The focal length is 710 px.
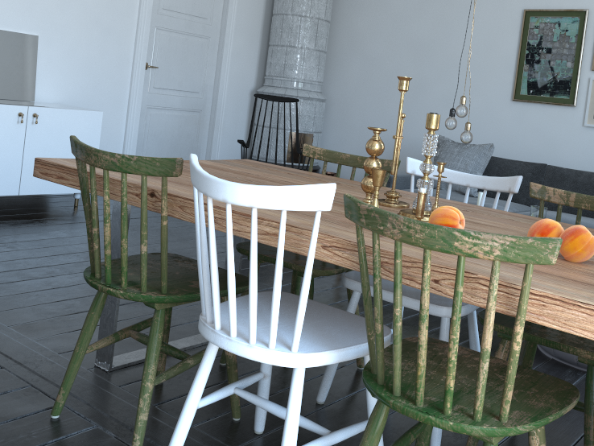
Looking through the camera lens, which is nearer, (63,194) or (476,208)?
(476,208)

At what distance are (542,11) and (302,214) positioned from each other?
4.89 meters

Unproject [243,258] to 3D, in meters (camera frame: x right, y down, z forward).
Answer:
(-0.32, 0.21, 4.40)

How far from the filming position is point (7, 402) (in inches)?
89.3

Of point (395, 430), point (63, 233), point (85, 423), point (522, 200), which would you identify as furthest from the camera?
point (522, 200)

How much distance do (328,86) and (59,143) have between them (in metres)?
3.18

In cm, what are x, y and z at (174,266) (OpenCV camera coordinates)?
(-38, 13, 228)

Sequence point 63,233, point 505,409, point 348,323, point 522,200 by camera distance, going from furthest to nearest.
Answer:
point 522,200
point 63,233
point 348,323
point 505,409

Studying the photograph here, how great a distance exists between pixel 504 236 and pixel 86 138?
446 centimetres

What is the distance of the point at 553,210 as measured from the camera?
5.56 metres

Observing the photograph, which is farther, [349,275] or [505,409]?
[349,275]

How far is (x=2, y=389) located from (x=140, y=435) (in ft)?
2.03

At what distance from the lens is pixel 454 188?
579 cm

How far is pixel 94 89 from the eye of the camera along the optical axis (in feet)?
19.2

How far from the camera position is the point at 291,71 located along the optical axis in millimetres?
6943

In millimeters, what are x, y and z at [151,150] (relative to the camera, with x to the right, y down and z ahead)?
(-1330, -662, 6528)

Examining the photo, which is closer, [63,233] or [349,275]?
[349,275]

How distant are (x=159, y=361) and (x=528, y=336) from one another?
3.97ft

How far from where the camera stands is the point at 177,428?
1.90 meters

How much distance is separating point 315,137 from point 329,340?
18.0 feet

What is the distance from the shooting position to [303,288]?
5.28 ft

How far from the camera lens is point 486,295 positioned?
139 centimetres

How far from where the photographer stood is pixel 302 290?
5.30ft
